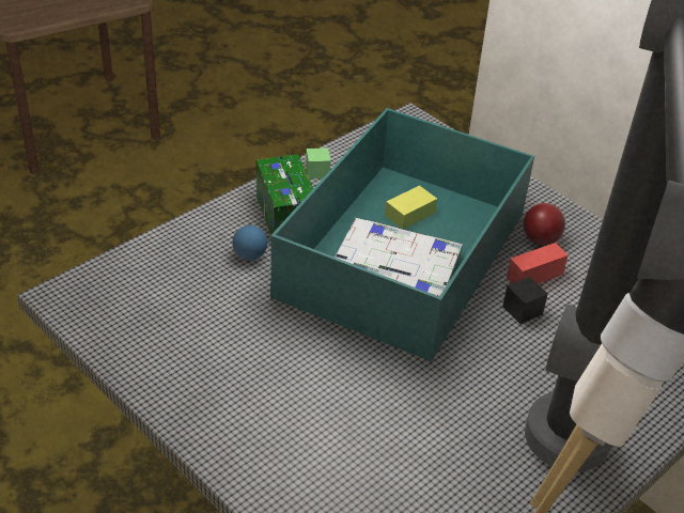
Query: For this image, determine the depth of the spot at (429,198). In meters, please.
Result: 1.68
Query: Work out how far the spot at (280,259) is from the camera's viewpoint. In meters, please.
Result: 1.47
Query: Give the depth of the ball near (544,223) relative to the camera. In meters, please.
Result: 1.61
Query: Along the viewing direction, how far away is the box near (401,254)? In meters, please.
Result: 1.58
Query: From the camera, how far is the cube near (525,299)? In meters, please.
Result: 1.49
